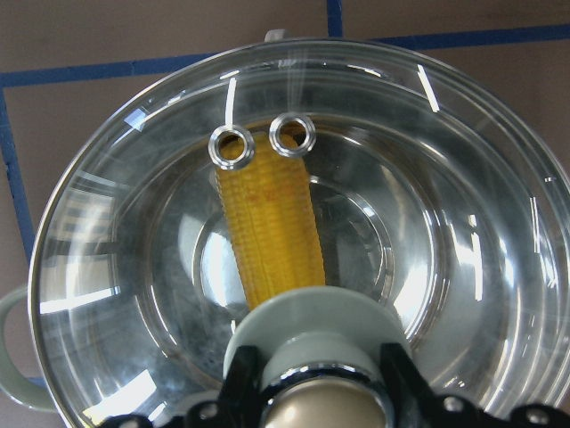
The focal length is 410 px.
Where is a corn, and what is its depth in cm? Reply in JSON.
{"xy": [265, 196], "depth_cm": 21.2}
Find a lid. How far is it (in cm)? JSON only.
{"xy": [396, 200], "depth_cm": 26.6}
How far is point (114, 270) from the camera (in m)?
0.20
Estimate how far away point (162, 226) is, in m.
0.23
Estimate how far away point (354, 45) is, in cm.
17.6
